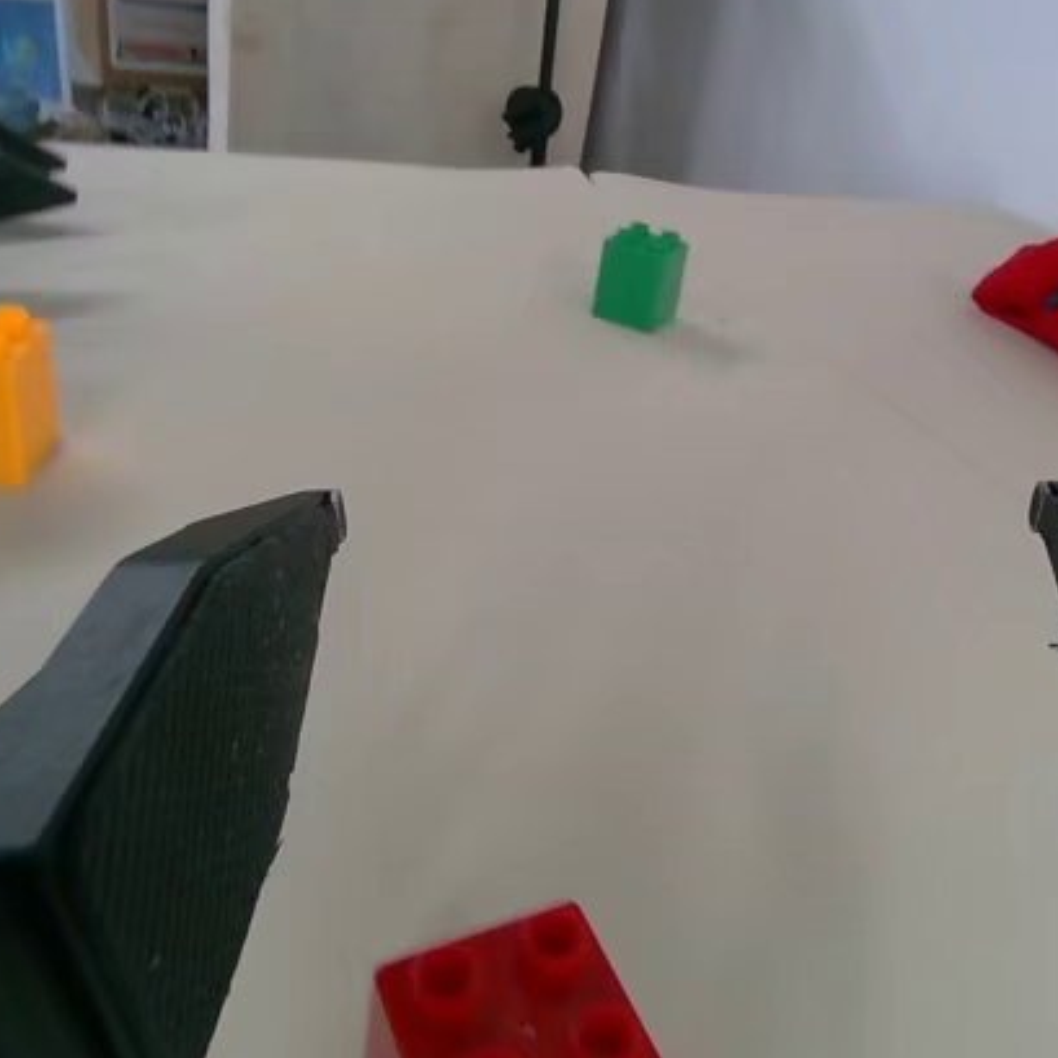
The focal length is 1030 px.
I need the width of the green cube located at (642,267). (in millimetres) 36 millimetres
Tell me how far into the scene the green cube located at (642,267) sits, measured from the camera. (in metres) 0.468 metres
